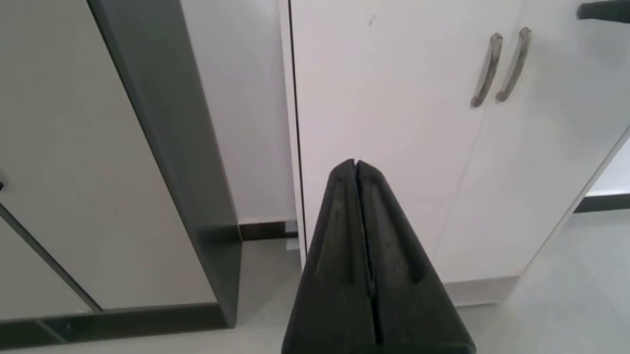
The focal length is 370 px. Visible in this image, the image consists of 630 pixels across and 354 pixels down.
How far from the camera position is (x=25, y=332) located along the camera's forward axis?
0.92 meters

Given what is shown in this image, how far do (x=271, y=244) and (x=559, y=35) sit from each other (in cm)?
93.5

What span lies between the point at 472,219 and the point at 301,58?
1.608 ft

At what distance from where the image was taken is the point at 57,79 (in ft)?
1.49

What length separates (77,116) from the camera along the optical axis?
1.614 feet

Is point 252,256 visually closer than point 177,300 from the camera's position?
No

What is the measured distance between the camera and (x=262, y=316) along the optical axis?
40.06 inches

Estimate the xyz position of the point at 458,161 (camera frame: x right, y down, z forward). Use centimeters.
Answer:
(24.1, -2.5, 60.6)

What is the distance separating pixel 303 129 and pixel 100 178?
0.33m

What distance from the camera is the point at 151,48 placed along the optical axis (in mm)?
546

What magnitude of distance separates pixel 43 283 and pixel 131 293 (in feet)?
0.55

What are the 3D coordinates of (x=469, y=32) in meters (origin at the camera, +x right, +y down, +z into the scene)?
(0.192, -0.179, 0.451)

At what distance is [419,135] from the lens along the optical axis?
560mm

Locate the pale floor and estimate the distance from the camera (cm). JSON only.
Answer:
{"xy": [262, 285], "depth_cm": 108.2}

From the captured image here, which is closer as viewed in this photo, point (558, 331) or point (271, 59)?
point (271, 59)

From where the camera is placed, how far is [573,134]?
0.59m

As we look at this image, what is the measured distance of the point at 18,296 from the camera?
31.24 inches
